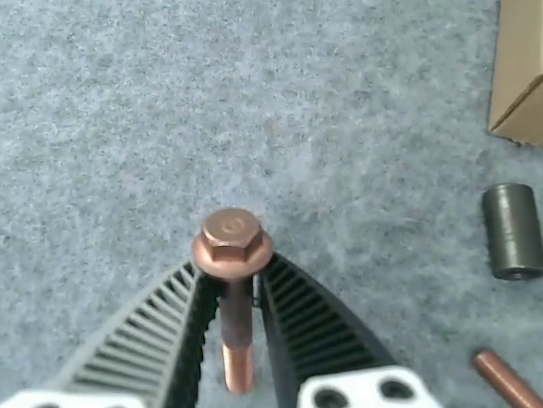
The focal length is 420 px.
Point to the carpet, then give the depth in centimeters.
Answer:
(109, 96), 20.5 centimeters

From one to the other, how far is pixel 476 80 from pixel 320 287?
15.3 centimetres

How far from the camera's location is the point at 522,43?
0.170 metres

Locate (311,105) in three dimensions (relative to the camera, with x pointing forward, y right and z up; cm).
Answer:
(20.0, 1.9, 4.7)

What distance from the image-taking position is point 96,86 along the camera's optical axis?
0.207 m

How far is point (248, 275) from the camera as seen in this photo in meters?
0.108

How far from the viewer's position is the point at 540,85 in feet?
0.502

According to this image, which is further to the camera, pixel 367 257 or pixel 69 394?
pixel 367 257

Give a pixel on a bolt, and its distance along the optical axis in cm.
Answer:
(232, 241), 10.5 cm

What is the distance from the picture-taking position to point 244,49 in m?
0.214

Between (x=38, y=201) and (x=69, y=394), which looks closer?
(x=69, y=394)

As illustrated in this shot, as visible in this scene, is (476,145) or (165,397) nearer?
(165,397)

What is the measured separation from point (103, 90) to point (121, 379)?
16.5cm

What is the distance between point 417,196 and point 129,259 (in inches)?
4.94

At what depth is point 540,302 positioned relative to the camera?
163 millimetres

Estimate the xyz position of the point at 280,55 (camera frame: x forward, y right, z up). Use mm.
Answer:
(212, 4, 75)

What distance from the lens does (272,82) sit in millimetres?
206

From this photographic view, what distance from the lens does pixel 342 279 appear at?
0.550 feet

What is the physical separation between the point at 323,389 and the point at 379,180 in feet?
0.408
